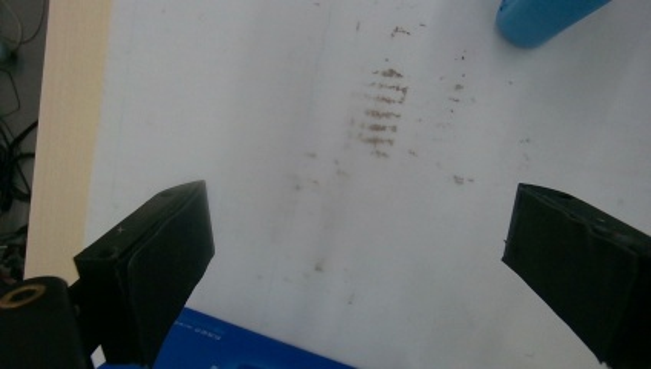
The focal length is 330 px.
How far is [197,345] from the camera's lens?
28.5 cm

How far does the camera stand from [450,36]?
26.5 centimetres

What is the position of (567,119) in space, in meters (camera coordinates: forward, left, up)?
(0.258, -0.191, 0.051)

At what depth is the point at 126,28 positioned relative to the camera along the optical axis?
30.8 cm

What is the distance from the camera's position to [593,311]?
6.2 centimetres

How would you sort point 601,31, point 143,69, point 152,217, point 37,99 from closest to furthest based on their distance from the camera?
1. point 152,217
2. point 601,31
3. point 143,69
4. point 37,99

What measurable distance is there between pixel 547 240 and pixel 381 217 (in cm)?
21.7

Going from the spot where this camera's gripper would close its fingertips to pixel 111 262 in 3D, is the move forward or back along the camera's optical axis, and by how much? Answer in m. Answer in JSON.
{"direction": "back", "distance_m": 0.054}

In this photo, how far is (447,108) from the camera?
27.1 cm

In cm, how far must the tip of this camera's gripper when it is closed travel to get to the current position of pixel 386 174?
17.8

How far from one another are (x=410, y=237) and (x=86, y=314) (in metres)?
0.26

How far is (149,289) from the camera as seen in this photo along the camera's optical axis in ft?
0.22

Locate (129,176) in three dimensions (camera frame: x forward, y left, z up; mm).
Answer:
(325, 191, 8)

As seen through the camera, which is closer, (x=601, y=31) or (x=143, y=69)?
(x=601, y=31)

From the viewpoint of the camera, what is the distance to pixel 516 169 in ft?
0.88

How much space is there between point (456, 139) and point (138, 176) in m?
0.30

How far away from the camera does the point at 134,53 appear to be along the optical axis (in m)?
0.31

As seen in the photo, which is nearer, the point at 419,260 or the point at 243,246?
the point at 419,260

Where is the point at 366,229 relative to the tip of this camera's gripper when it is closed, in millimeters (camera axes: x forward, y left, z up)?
(181, -26, -34)

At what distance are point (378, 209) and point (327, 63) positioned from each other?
0.13 metres

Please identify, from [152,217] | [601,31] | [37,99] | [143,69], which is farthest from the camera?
[37,99]

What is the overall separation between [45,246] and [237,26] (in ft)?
1.07

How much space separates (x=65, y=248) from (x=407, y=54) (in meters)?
0.41

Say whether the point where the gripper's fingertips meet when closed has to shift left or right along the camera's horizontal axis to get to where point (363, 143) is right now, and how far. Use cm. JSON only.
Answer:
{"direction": "right", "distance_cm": 2.3}

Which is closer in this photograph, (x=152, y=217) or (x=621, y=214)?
(x=152, y=217)

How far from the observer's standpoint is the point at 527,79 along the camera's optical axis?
0.26 metres

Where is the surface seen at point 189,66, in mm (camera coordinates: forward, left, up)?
(302, 123, 107)
